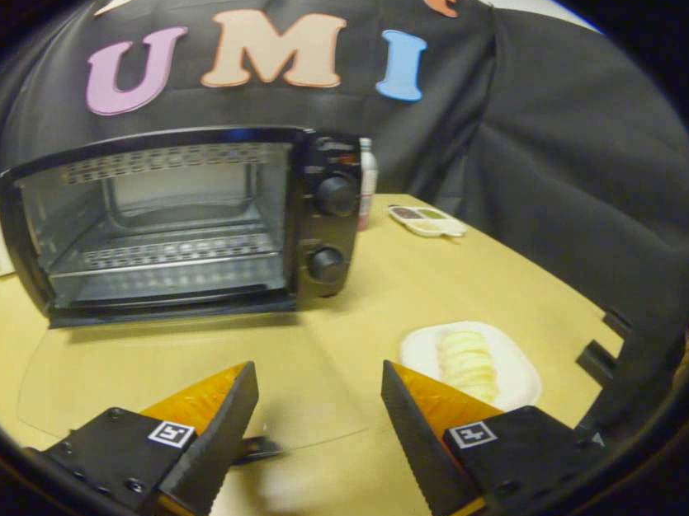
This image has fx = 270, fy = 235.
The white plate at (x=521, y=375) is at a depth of 201 mm.
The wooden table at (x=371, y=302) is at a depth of 318 mm.
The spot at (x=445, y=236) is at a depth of 528 mm.
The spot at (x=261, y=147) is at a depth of 181 mm.
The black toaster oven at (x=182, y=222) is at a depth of 342 mm.
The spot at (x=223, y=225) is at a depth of 364 mm.
